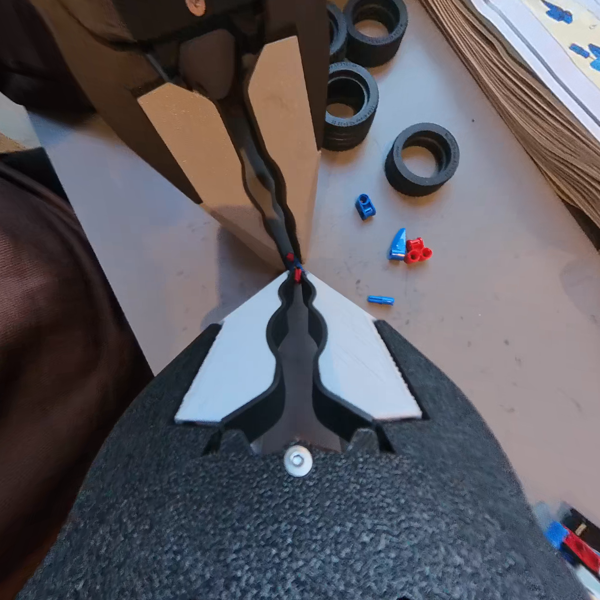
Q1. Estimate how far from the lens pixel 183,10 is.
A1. About 0.080 m

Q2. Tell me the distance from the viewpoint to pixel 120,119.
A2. About 0.092 m

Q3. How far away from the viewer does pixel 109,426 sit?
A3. About 0.172 m

